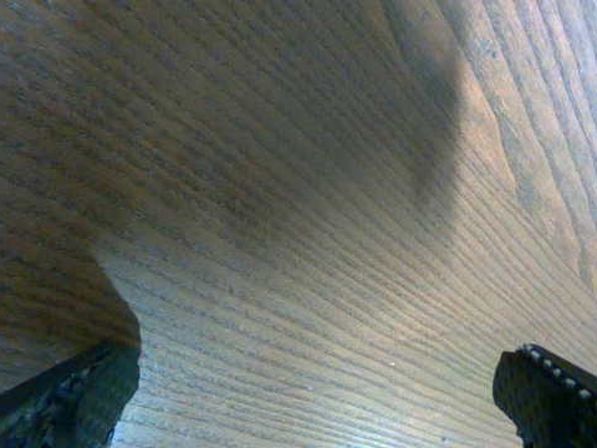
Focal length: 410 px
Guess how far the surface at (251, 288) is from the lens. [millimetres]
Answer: 113 mm.
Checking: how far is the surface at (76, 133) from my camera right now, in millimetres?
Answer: 83 mm.
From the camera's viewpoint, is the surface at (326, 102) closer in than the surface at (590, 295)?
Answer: Yep.
